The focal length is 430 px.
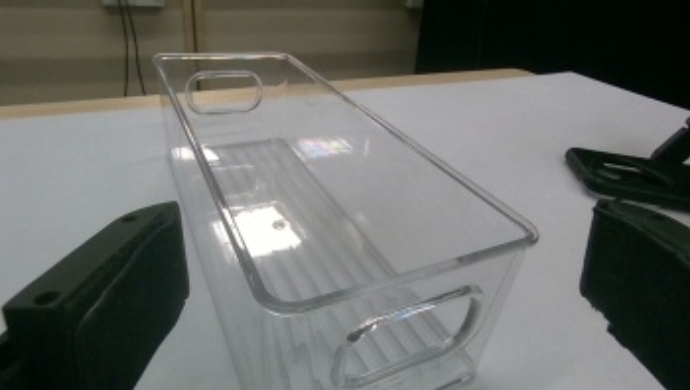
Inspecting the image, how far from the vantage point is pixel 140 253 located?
0.07 m

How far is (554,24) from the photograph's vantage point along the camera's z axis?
1.27 meters

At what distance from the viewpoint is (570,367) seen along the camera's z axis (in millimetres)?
193

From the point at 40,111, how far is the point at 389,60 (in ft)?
5.56

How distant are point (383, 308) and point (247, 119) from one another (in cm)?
25.8

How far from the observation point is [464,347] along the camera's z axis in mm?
162

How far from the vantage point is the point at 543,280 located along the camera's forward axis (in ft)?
0.80

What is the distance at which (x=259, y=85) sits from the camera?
334 millimetres

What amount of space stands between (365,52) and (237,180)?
167.4 centimetres

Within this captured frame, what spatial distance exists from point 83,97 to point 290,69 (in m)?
1.30

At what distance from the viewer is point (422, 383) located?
0.540 ft

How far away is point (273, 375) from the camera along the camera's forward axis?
124mm

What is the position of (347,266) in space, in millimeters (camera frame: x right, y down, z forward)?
(2, 40, 238)

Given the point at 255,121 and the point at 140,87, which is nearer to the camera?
the point at 255,121

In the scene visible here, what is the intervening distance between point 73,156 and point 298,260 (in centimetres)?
20.6

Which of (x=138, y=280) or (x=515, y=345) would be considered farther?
(x=515, y=345)

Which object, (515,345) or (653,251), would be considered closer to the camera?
(653,251)

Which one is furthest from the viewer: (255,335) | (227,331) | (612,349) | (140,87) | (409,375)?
(140,87)

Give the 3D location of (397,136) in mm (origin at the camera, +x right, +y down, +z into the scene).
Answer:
(25, -28, 209)

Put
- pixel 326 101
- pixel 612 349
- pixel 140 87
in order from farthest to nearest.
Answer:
pixel 140 87 → pixel 326 101 → pixel 612 349

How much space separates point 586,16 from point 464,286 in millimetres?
1324

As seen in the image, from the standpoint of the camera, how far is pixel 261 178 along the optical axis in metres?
0.31

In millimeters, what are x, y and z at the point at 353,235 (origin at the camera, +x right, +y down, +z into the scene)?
(5, 25, 261)
